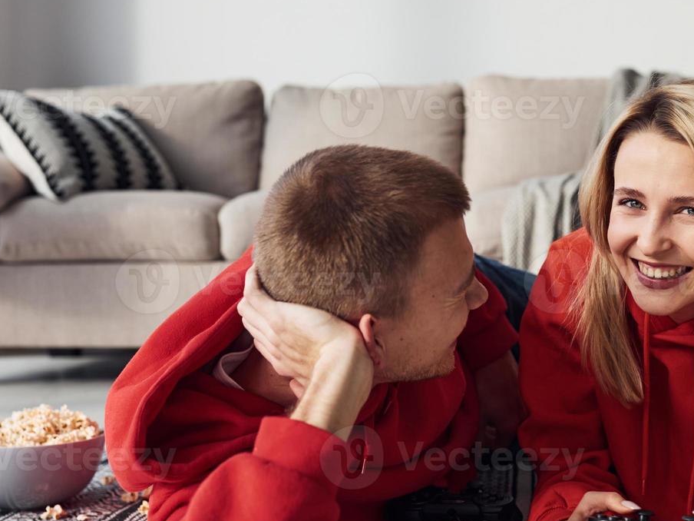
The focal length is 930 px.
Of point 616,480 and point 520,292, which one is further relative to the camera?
point 520,292

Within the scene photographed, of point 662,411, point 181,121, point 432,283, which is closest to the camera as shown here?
point 432,283

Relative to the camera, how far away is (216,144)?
351cm

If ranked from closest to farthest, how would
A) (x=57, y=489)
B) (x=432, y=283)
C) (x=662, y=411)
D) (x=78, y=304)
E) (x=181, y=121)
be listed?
1. (x=432, y=283)
2. (x=662, y=411)
3. (x=57, y=489)
4. (x=78, y=304)
5. (x=181, y=121)

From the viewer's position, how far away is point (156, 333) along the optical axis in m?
1.08

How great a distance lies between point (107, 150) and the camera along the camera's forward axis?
122 inches

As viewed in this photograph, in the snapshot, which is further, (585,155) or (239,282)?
(585,155)

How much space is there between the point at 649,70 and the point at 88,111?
6.90 ft

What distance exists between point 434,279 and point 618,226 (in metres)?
0.25

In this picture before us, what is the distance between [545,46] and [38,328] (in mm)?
2194

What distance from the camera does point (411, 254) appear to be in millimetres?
935

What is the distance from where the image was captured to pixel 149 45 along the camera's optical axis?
408 cm

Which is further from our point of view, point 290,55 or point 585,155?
point 290,55

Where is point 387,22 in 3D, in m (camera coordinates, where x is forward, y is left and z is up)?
(3.85, -0.17, 0.97)

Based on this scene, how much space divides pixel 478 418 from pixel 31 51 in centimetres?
343

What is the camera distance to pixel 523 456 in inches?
59.1

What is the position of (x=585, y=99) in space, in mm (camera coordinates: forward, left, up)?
(3176, -825, 557)

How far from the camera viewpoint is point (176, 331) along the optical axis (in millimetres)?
1083

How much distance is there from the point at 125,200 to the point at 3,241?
0.37 meters

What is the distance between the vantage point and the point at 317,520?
32.5 inches

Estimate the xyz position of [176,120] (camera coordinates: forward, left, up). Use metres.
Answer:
(3.52, 0.62, 0.51)

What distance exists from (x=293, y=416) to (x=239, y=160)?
2.73 metres

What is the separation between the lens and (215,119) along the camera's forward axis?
3.53 m
